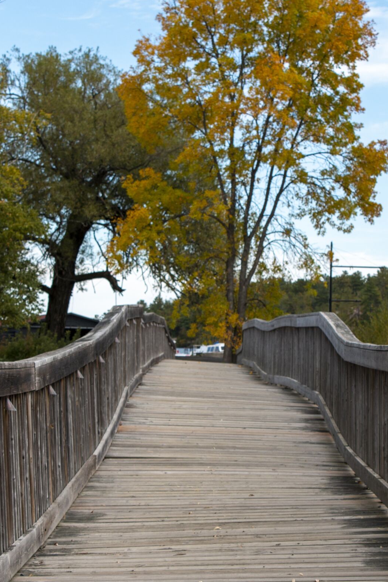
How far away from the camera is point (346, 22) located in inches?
898

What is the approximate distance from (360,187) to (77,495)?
18389 millimetres

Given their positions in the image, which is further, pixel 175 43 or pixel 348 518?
pixel 175 43

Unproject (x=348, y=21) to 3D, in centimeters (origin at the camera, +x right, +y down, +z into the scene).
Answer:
(403, -701, 2285)

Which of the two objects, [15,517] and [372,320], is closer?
[15,517]

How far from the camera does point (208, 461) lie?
726 centimetres

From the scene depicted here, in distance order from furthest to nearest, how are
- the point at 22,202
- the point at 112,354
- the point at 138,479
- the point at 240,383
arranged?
the point at 22,202 → the point at 240,383 → the point at 112,354 → the point at 138,479

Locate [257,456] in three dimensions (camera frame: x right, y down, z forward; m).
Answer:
(0.56, 1.45, 7.47)

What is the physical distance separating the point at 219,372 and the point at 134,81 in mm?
11174

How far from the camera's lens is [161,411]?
9809 millimetres

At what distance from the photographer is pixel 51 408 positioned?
17.4ft

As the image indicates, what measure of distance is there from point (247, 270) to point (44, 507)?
21.5m

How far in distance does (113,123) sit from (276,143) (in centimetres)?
874

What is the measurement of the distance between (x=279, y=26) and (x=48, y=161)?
10840 millimetres

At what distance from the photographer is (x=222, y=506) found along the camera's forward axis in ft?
19.0

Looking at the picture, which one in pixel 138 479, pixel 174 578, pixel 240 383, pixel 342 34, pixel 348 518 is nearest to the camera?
pixel 174 578

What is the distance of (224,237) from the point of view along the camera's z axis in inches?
1098

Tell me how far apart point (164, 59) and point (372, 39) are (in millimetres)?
5525

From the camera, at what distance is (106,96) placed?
1224 inches

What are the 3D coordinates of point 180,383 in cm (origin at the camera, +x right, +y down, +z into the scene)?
(-19, 136, 1260)

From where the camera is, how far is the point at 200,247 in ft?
89.1

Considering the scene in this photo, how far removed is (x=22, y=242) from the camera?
3064 cm

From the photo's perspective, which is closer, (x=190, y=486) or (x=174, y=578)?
(x=174, y=578)
